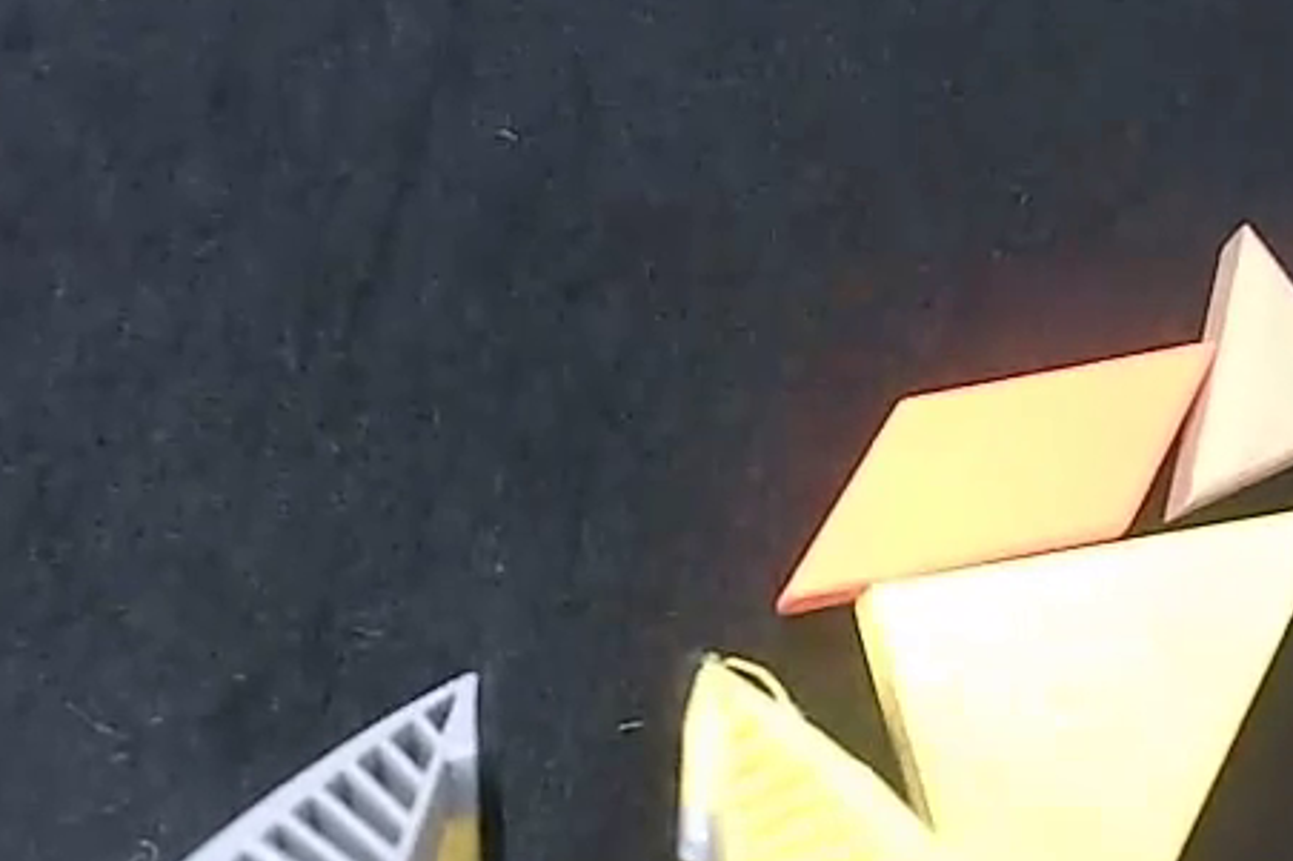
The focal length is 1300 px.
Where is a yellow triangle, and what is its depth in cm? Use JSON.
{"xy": [1082, 705], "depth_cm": 16.9}
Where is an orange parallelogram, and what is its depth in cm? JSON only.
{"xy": [999, 459], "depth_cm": 18.3}
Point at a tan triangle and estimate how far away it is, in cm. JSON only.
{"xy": [1271, 376], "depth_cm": 18.6}
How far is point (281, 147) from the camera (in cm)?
20.0
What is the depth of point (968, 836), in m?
0.163
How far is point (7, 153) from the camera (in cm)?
19.7
